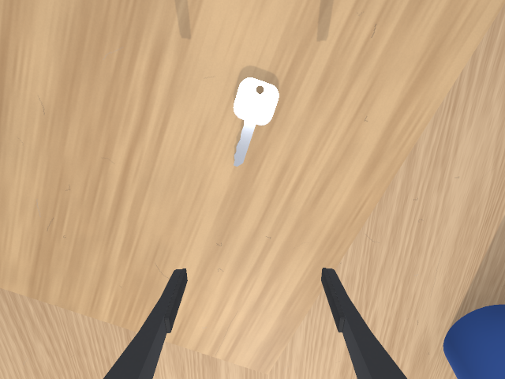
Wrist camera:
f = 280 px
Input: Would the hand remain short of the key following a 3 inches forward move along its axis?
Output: no
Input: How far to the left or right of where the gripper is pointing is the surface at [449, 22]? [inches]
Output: 3.6 inches right
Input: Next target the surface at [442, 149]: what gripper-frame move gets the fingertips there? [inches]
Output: 4.1 inches right, 1.4 inches up, 2.4 inches forward
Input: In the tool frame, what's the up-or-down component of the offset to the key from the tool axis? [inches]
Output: 2.2 inches up
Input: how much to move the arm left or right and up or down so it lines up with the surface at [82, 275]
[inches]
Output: 4.5 inches left, 2.0 inches down
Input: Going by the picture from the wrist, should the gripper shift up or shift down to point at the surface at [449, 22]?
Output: up
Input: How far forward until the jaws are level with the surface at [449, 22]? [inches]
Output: 2.4 inches
